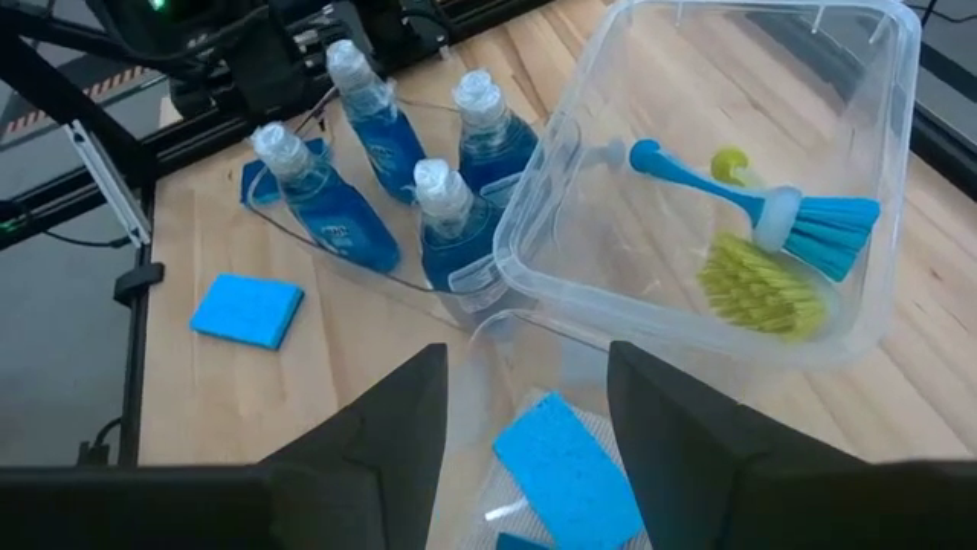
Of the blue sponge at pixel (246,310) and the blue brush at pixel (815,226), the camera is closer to the blue brush.
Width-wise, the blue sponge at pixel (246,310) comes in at 0.065 metres.
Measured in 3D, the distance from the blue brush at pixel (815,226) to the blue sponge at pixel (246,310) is 0.463 metres.
